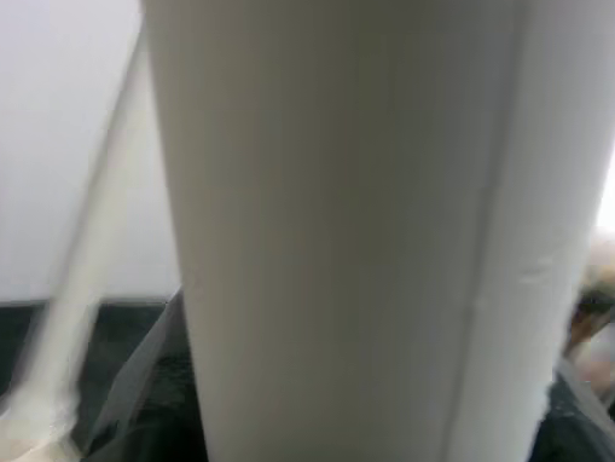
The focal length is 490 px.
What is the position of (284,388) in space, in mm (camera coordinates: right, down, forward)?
(-3, 20, 60)

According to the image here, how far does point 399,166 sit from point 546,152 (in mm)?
16

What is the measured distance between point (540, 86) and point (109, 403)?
0.207 feet

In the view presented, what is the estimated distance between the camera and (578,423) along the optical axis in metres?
0.069

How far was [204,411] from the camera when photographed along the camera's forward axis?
6.2cm

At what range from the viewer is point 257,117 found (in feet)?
0.162

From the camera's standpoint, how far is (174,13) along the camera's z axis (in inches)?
1.98

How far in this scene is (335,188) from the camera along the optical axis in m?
0.050

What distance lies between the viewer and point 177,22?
0.165 ft

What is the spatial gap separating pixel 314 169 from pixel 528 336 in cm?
3.6

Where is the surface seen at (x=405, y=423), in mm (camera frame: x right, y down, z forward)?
(12, 24, 61)

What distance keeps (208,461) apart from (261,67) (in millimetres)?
49

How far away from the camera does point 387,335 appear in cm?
5.6

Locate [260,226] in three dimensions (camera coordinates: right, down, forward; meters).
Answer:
(-0.005, 0.000, 0.053)

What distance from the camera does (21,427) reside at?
0.336 metres

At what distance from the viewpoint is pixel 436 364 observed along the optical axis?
0.058 m

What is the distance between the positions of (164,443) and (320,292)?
0.028 m
